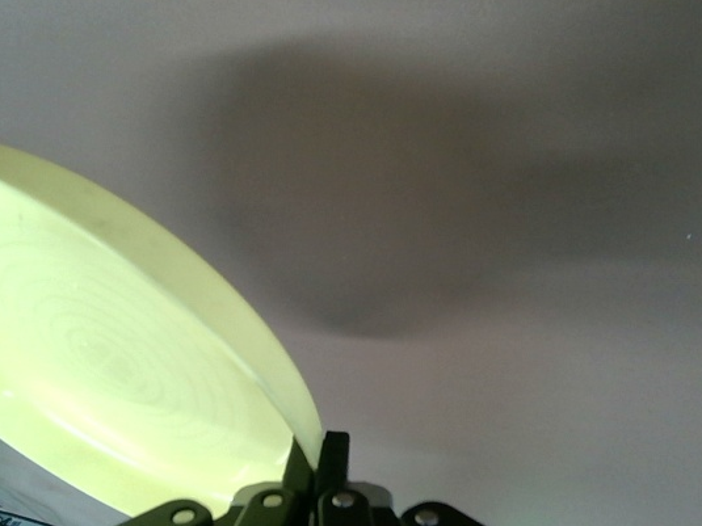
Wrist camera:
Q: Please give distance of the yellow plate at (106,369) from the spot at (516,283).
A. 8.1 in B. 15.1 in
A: A
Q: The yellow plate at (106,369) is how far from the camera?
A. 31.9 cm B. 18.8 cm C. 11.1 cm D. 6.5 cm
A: B
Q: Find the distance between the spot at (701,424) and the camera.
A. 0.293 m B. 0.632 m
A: A
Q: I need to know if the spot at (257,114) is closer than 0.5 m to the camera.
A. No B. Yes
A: B
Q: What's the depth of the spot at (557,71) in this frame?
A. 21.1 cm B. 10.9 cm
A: A
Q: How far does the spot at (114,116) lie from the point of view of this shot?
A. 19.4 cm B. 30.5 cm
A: B
